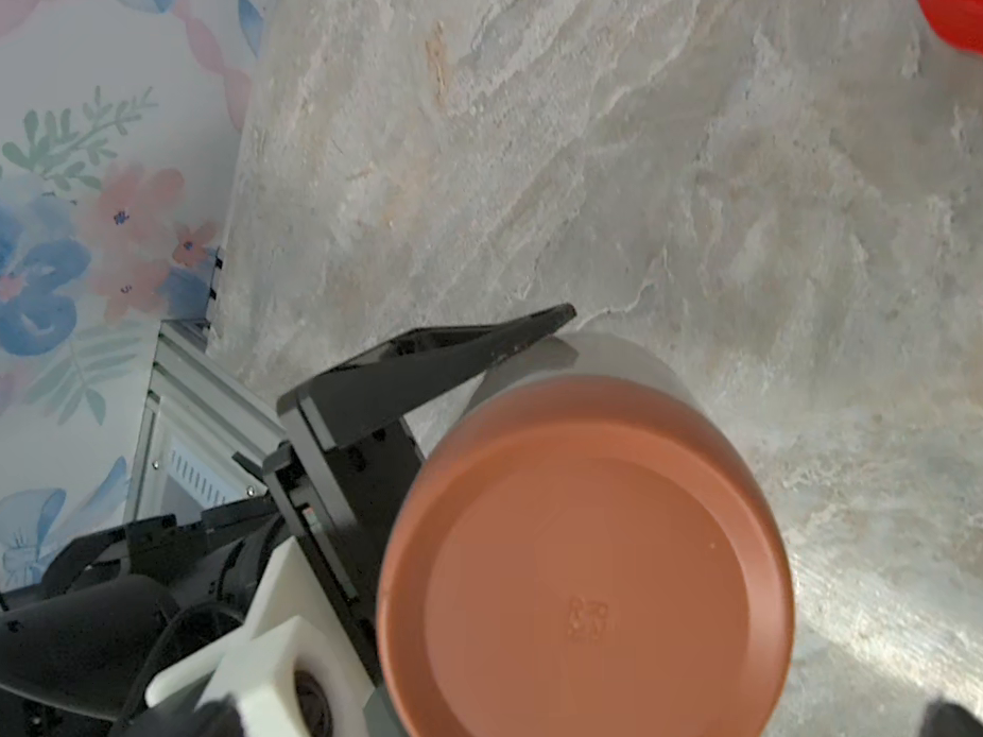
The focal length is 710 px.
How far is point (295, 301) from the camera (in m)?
0.610
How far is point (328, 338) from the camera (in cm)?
59.0
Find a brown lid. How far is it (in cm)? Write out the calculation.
Pixel: (583, 572)
Edge pixels: (379, 603), (791, 603)
Apparent size = 791 - 379 = 412 px
Actual size ≈ 7.6 cm
Depth = focal length · actual size / apparent size = 710 · 7.6 / 412 = 13.1 cm
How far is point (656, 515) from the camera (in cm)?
13.0
